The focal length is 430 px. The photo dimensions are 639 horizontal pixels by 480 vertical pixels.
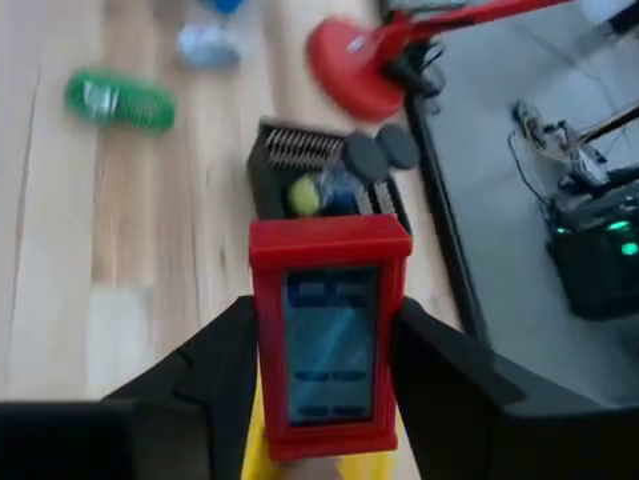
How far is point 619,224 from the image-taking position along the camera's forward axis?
8.849 feet

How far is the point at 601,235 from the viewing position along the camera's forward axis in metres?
2.740

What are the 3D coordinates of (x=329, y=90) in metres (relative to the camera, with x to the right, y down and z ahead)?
(0.011, -0.178, 0.518)

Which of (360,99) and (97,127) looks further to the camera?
(360,99)

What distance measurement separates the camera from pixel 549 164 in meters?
3.417

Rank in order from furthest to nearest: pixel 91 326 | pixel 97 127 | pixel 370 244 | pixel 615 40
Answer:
pixel 615 40 > pixel 97 127 > pixel 91 326 > pixel 370 244

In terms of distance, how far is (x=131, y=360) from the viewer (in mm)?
282

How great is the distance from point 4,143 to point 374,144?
0.908ft

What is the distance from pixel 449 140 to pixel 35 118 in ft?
8.360

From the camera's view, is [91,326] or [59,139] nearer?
[91,326]

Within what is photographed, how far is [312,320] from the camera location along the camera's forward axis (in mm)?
97

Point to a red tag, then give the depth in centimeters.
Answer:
[330,328], 9.8 centimeters

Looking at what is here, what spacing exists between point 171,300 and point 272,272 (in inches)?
9.73

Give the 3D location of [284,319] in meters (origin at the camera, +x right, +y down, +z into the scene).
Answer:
(-0.008, 0.018, 0.096)

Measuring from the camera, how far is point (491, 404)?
0.062m

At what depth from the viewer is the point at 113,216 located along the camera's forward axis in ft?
1.015

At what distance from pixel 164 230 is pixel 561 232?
3152 mm

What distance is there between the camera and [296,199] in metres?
0.404
